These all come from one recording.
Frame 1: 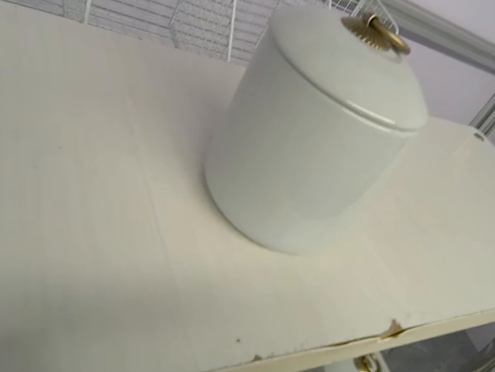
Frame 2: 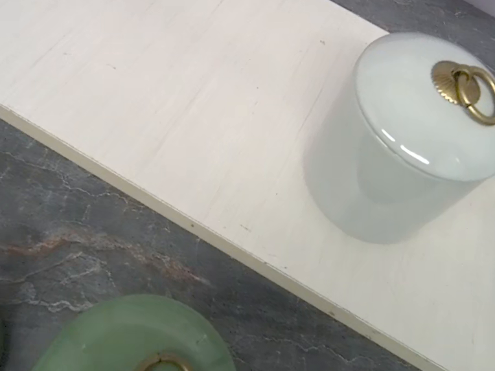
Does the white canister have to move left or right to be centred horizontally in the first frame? left
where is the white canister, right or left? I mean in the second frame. right
